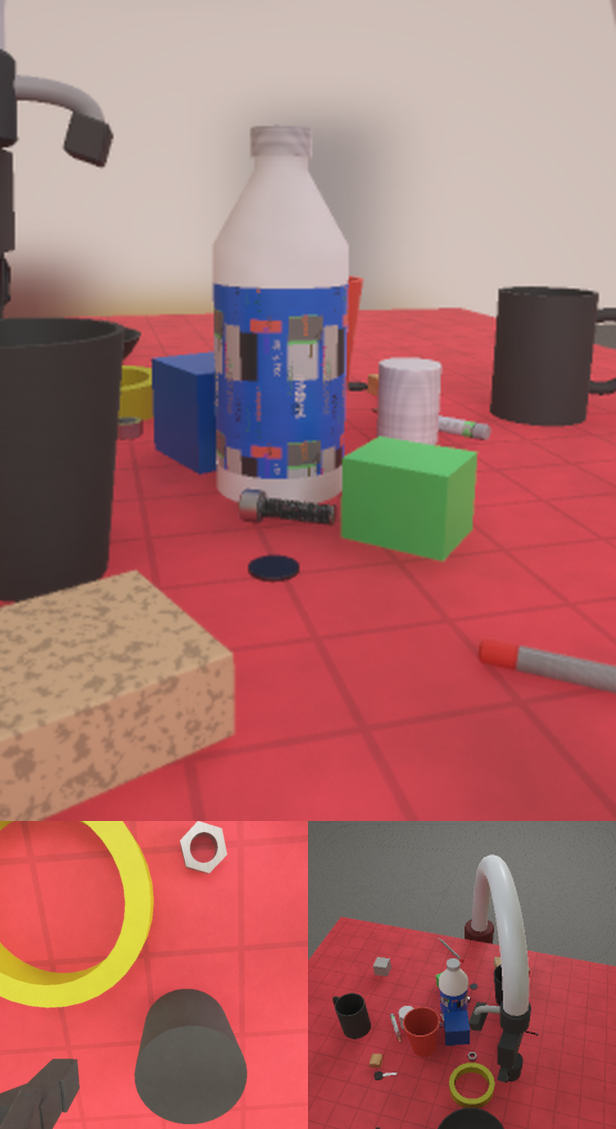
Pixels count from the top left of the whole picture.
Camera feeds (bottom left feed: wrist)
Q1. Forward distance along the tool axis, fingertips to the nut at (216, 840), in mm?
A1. 38

